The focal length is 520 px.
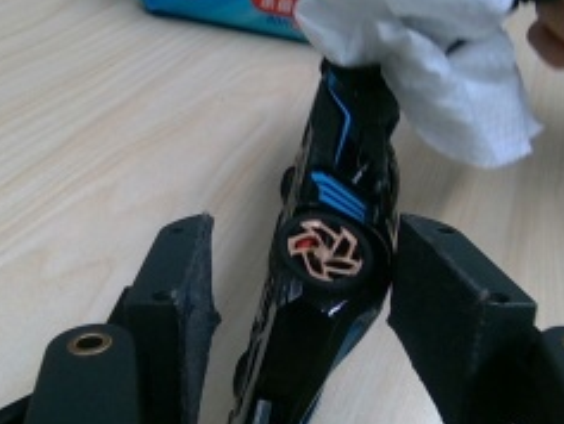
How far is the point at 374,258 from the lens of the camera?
96 mm

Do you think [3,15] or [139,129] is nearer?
[139,129]

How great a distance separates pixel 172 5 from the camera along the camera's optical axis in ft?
0.97

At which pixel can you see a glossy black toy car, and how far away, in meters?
(327, 282), 0.089 meters

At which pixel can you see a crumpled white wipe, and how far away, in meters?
(434, 36), 0.157 meters

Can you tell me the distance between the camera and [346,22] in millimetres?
161

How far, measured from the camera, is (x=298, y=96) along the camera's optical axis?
0.28m

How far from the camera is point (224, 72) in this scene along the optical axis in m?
0.28

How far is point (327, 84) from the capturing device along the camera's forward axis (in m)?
0.17

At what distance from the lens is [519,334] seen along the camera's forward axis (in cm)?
7.2

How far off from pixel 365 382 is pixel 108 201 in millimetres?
114

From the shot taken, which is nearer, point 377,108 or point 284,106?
point 377,108

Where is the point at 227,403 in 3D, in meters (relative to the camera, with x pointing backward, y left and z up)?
(-0.150, 0.016, -0.056)

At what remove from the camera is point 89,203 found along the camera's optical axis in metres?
0.19

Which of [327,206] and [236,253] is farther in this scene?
[236,253]

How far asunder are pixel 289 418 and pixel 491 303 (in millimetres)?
46

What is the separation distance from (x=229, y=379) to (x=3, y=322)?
0.07 m

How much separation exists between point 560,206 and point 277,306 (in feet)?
0.71

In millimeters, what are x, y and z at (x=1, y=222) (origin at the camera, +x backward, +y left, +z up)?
(-177, 99, -4)
